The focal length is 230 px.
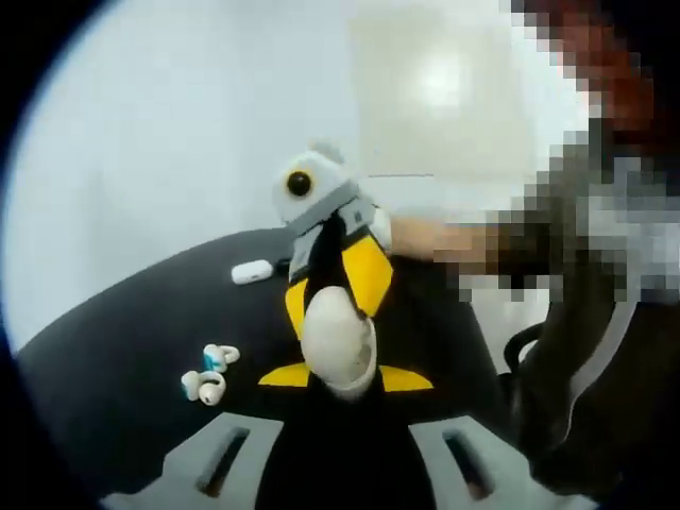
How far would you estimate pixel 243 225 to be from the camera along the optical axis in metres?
0.774

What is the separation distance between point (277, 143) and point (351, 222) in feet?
2.111

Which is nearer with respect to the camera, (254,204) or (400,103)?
(400,103)

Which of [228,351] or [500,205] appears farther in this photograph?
[500,205]

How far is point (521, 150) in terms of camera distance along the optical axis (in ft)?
1.612

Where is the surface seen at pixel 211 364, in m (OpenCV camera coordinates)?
(-0.088, 0.067, 0.116)

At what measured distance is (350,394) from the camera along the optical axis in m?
0.084

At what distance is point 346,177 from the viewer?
0.188 m

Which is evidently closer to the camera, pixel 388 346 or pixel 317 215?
pixel 388 346

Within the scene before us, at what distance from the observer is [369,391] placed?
0.282 ft

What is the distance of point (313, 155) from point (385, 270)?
12.6cm

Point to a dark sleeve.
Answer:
(523, 244)

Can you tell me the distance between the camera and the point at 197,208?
58.7cm

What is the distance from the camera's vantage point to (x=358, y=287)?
0.110m

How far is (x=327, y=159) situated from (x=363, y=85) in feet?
1.875

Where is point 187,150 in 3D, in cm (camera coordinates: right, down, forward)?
(-49.1, -34.3, 49.7)

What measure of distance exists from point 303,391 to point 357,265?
0.070 metres

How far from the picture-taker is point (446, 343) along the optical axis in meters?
0.142
